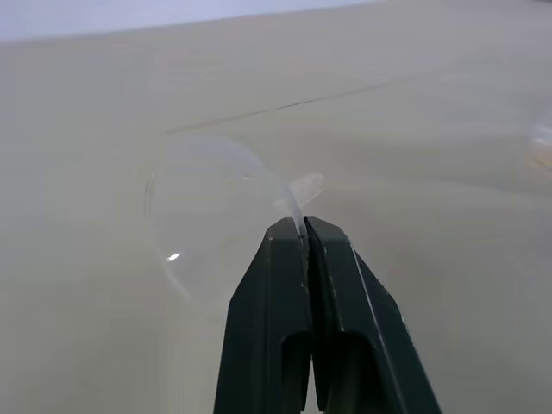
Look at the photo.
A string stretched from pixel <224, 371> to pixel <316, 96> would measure 28.9 cm.
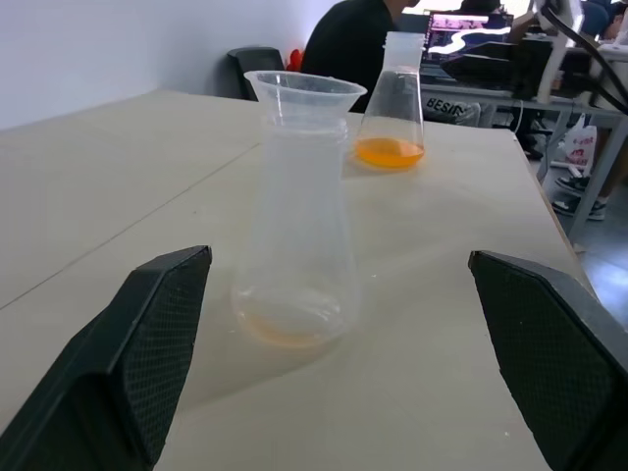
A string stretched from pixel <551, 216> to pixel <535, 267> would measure 42.5 cm.
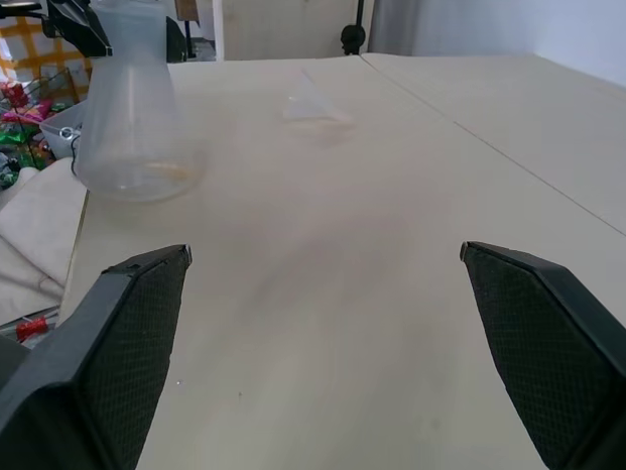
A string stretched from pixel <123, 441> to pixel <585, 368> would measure 7.5 cm.
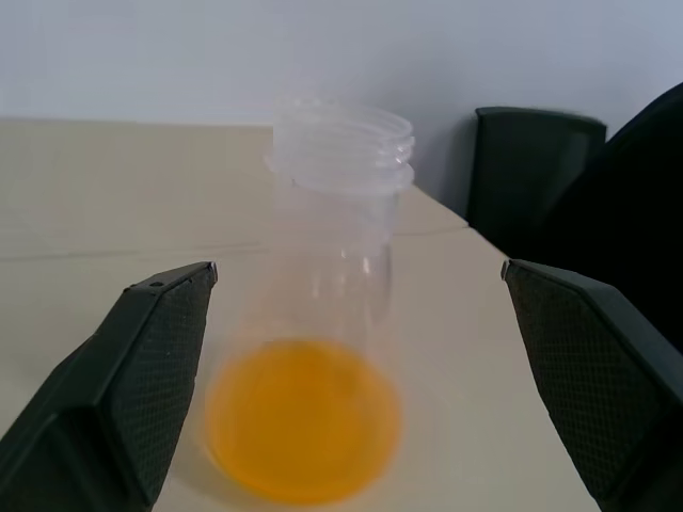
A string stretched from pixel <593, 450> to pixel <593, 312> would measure 2.2 cm.
